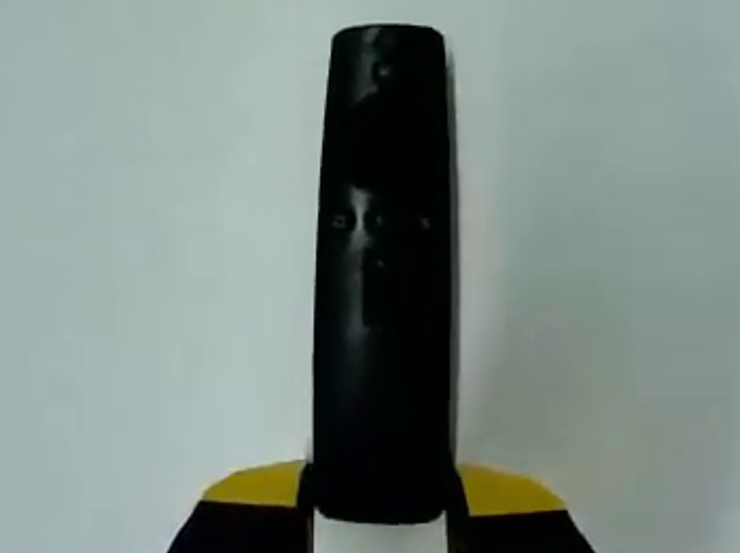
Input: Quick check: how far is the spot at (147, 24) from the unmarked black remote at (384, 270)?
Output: 154 millimeters
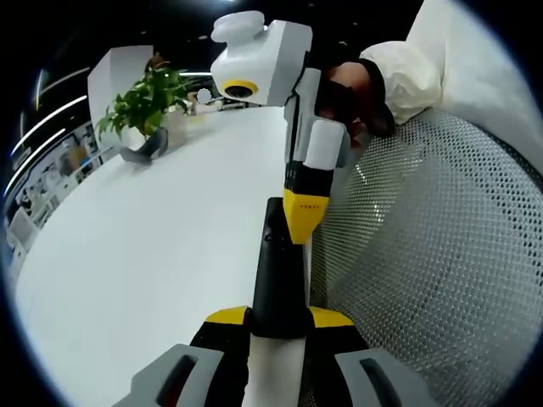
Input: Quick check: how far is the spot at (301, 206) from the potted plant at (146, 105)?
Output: 590 millimeters
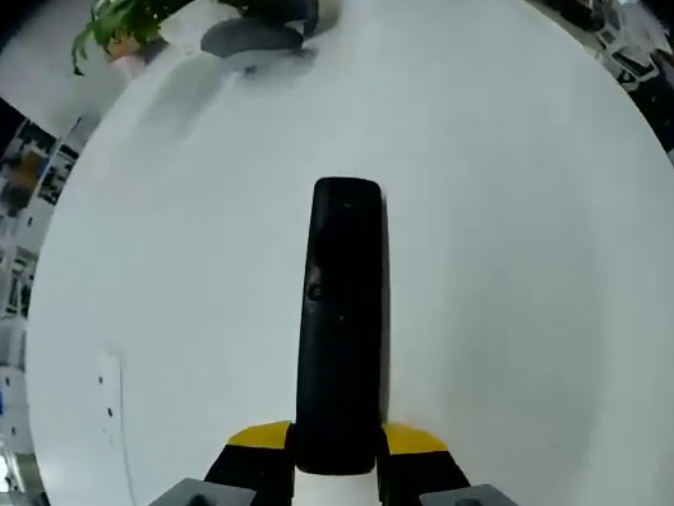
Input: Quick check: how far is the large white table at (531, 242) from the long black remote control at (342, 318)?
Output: 116 millimeters
